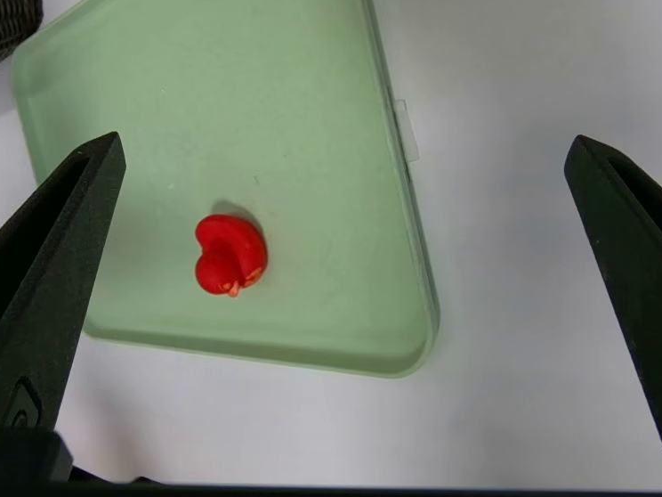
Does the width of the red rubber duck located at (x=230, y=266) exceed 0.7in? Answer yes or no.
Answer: yes
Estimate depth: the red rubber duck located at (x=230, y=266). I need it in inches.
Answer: 13.4in.
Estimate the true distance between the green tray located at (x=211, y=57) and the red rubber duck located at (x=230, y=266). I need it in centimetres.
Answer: Around 12.9cm.
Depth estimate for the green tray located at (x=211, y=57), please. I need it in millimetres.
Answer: The camera is 358mm from the green tray located at (x=211, y=57).
